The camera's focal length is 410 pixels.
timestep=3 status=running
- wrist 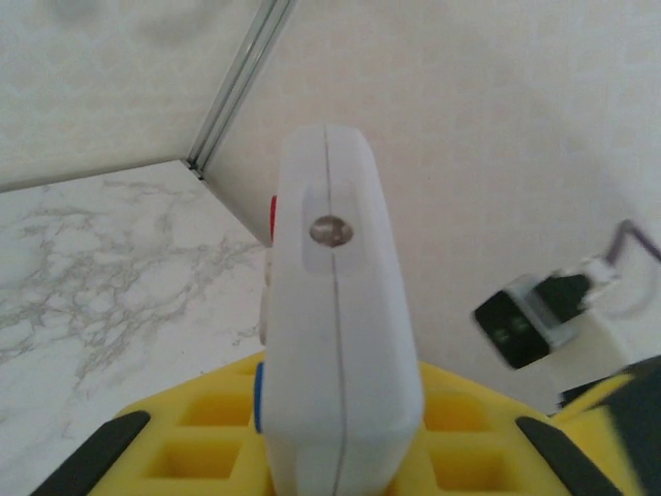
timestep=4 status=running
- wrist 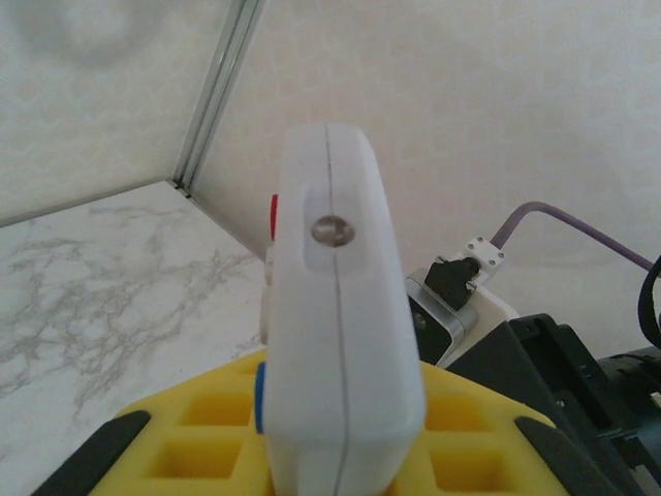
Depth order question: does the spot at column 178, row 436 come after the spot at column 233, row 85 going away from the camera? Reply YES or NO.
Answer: NO
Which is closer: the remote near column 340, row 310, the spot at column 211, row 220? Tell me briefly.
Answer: Closer: the remote near column 340, row 310
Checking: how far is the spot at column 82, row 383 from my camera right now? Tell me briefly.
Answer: Looks like 443mm.
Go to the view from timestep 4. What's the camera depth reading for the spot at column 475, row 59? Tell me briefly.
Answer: The camera is 549mm from the spot at column 475, row 59.
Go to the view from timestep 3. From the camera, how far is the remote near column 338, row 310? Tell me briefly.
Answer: The camera is 51mm from the remote near column 338, row 310.
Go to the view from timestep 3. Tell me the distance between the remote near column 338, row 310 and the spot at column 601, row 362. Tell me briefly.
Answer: Close to 209mm.
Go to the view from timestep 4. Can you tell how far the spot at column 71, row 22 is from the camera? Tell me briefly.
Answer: Looks like 447mm.
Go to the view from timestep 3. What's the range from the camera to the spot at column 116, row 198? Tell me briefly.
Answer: That's 616mm.
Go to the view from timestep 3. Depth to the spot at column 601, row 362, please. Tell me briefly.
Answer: It's 202mm away.
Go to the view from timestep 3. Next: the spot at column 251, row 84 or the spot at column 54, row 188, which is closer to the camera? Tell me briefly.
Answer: The spot at column 54, row 188 is nearer.
